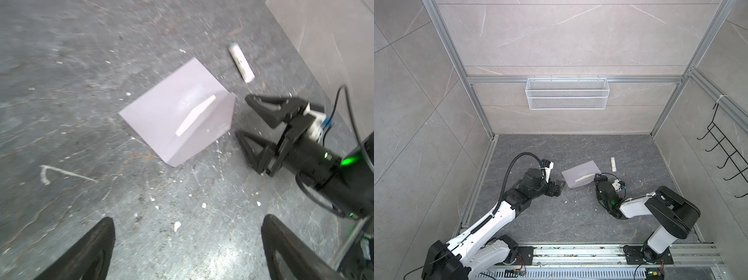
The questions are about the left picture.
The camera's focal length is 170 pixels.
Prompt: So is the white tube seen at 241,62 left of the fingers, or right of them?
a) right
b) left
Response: a) right

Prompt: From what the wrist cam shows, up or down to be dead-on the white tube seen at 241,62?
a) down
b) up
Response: b) up

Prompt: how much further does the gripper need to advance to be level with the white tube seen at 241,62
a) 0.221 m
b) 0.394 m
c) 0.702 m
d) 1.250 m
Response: b) 0.394 m

